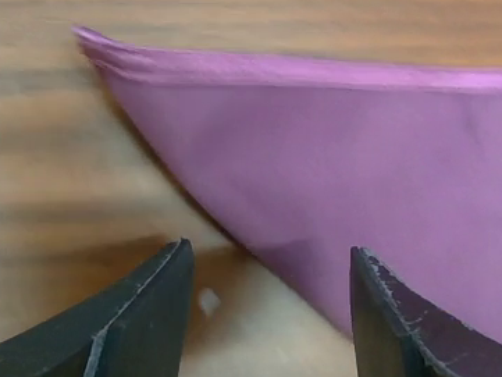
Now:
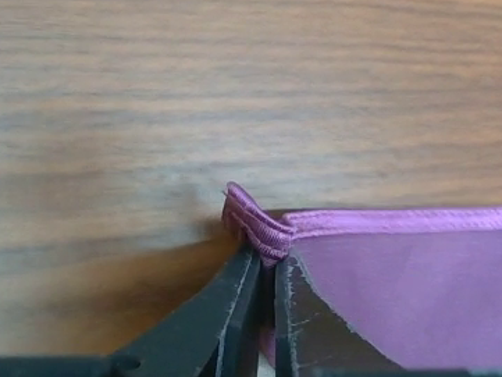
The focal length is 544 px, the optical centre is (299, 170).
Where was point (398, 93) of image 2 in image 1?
out of view
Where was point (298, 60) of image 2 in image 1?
out of view
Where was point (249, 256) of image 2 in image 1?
on the gripper
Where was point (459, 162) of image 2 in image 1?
[419, 18]
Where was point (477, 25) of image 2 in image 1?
out of view
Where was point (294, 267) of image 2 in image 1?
on the gripper
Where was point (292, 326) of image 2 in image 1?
on the gripper
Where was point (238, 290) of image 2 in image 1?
on the gripper
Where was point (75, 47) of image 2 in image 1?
out of view
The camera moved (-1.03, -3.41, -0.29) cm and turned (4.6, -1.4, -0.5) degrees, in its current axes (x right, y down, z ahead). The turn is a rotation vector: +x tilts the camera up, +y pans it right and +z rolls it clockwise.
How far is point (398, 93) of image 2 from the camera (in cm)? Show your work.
Match in image 1: out of view, so can't triangulate
Estimated depth ≈ 18.5 cm
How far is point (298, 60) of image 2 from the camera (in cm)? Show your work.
Match in image 1: out of view, so can't triangulate
Estimated depth ≈ 17.2 cm
